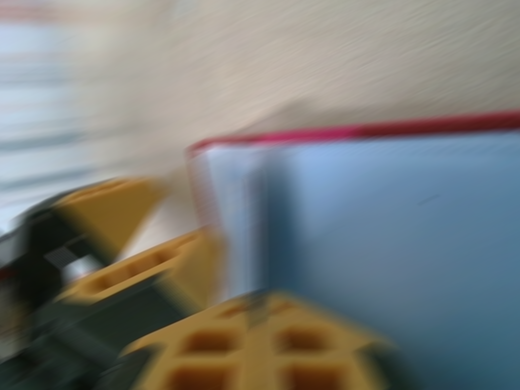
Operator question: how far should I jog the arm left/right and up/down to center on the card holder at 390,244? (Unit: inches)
1.2 inches right / 1.0 inches up

